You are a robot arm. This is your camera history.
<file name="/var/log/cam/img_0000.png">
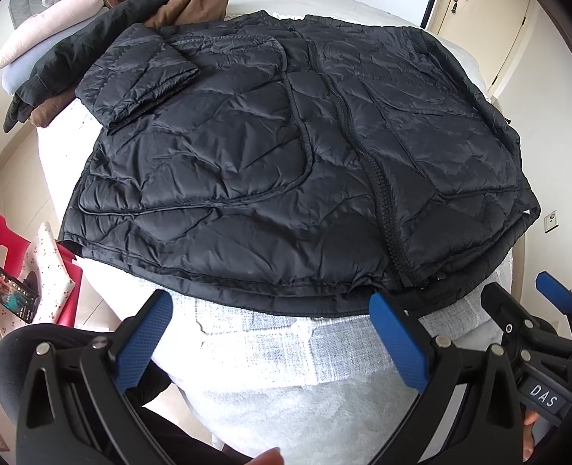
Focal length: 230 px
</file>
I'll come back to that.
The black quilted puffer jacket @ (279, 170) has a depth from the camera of 0.159 m.
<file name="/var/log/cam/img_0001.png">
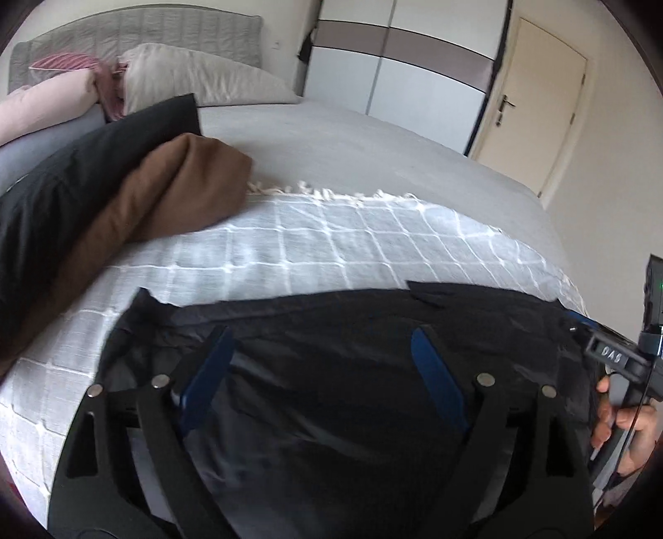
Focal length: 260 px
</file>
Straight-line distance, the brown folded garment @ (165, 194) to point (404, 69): 2.184 m.
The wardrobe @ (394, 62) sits 1.538 m from the camera.
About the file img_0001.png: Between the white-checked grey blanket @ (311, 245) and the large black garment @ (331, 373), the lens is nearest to the large black garment.
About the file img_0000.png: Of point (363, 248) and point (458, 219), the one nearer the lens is point (363, 248).
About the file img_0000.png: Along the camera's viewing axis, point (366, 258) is 0.132 m out.
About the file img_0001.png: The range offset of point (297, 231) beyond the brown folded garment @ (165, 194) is 0.114 m.
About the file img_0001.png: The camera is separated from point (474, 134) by 1.623 m.
